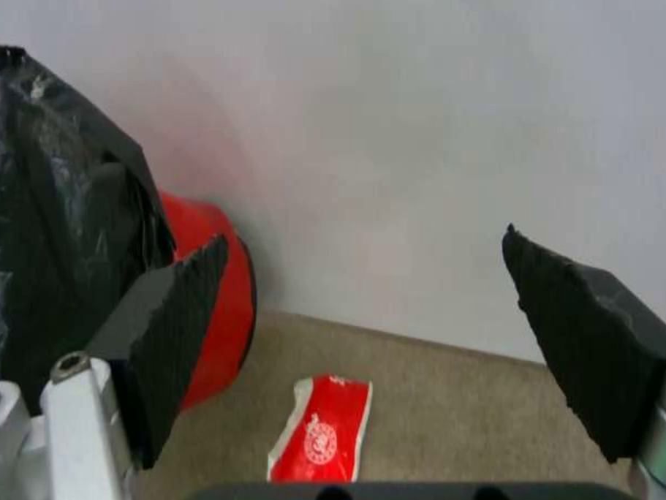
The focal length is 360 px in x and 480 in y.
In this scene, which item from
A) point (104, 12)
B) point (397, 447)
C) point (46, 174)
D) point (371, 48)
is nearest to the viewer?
point (46, 174)

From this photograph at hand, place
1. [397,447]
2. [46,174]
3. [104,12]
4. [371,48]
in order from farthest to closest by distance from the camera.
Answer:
[397,447] > [104,12] > [371,48] > [46,174]

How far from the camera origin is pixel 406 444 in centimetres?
44.8

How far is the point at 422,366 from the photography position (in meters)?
0.499

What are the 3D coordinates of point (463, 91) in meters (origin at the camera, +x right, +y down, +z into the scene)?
(0.112, -0.102, 0.305)

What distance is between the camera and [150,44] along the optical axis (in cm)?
36.4

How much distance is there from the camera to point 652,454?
7.2 centimetres

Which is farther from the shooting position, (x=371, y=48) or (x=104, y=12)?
(x=104, y=12)

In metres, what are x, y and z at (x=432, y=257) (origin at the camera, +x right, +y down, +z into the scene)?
(0.116, 0.007, 0.413)

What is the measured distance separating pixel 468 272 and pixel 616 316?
1.128 ft

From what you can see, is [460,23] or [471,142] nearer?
[460,23]

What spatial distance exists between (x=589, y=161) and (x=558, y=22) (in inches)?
3.98

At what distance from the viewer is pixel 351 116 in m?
0.346

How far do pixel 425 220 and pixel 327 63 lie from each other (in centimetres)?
16.1

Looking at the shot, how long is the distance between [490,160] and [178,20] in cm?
31.3

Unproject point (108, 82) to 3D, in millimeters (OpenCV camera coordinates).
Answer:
(-255, -143, 408)

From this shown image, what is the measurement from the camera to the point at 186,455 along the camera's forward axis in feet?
1.532

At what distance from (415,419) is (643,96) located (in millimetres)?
347

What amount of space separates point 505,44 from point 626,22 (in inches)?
3.08

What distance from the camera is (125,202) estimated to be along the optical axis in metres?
0.273

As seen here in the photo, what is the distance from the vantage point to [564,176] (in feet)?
1.051

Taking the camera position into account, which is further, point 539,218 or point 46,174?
point 539,218

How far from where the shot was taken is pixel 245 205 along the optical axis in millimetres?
452
